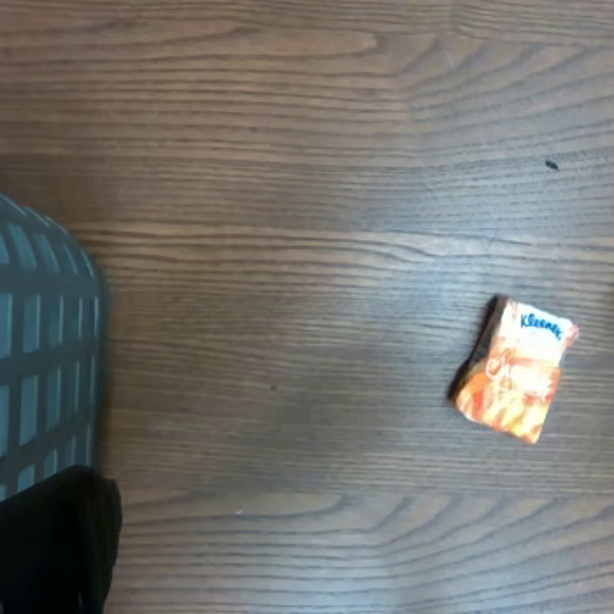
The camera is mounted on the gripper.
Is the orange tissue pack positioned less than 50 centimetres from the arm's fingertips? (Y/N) Y
